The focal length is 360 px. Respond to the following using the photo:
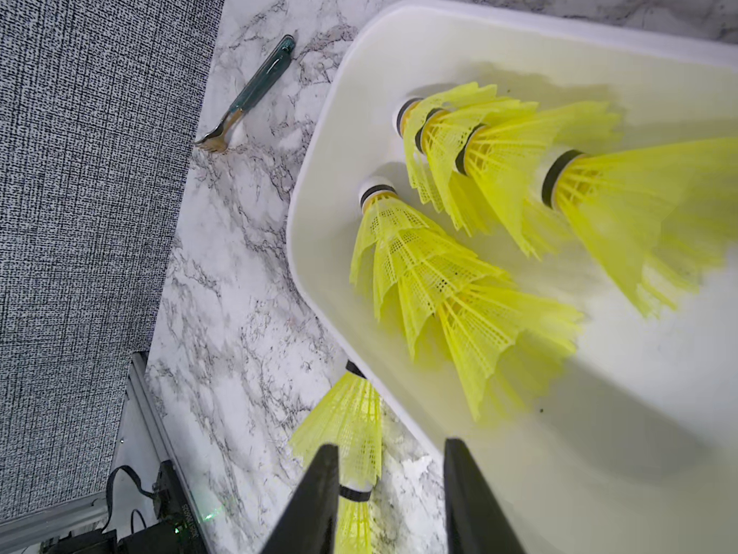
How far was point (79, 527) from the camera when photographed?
2.335ft

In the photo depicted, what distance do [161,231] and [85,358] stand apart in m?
0.230

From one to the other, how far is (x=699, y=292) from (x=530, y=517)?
4.23 inches

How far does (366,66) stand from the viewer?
0.672ft

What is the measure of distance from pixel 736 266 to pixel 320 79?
31.8cm

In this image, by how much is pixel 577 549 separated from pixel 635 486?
0.048 metres

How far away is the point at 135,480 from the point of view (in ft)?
1.717

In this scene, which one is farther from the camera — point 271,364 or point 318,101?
point 271,364

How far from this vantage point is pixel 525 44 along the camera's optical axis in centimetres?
14.0

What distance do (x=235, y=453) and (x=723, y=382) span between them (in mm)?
411

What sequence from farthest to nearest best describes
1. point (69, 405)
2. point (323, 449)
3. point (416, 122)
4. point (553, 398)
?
point (69, 405) → point (416, 122) → point (553, 398) → point (323, 449)

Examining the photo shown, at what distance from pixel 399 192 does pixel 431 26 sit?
9.5cm

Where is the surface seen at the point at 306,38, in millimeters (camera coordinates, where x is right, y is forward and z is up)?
(-60, 348, 217)

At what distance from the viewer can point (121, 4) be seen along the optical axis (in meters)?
0.470

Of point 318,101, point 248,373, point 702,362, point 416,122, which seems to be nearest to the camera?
point 702,362

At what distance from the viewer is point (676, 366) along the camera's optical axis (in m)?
0.146

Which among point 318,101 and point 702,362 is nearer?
point 702,362

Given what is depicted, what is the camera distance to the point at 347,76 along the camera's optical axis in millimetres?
205

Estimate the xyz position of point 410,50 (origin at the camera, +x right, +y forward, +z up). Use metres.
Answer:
(0.023, 0.196, 0.118)

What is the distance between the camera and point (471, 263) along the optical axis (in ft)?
0.580

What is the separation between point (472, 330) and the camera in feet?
0.533

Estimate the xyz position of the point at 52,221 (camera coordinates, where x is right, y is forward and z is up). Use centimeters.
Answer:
(-43.7, 52.4, 7.4)

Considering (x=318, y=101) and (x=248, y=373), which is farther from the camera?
(x=248, y=373)
